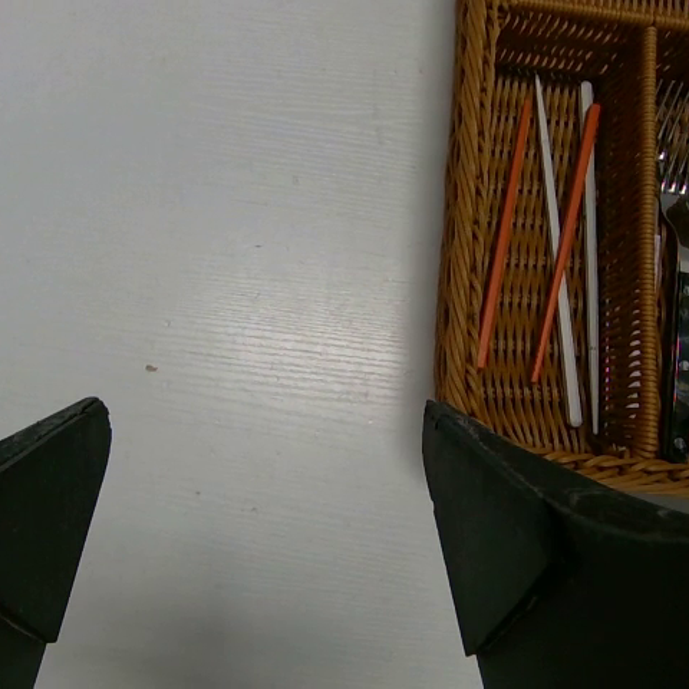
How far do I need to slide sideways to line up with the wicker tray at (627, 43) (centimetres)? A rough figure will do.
That's 21 cm right.
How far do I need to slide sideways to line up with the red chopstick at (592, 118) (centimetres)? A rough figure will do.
That's 20 cm right.
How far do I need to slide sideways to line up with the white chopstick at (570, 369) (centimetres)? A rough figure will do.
That's 17 cm right.
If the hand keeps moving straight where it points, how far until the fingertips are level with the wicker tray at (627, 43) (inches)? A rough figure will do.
Around 11 in to go.
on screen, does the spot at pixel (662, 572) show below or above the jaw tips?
The spot at pixel (662, 572) appears below the jaw tips in the picture.
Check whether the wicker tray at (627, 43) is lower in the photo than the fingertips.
No.
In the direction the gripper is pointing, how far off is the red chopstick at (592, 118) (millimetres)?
263 mm in the pointing direction.
